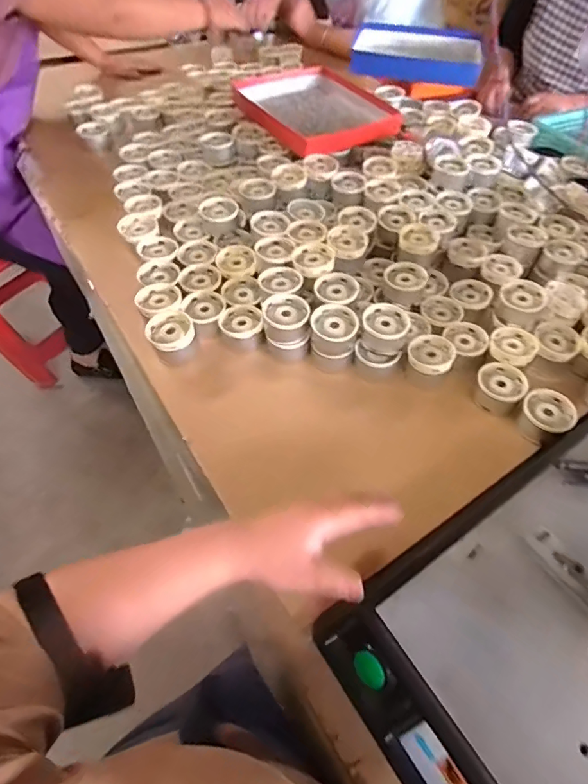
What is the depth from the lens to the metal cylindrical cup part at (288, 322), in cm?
64.1
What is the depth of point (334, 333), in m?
0.612
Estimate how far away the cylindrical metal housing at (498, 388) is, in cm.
61.6
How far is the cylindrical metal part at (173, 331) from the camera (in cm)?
63.9
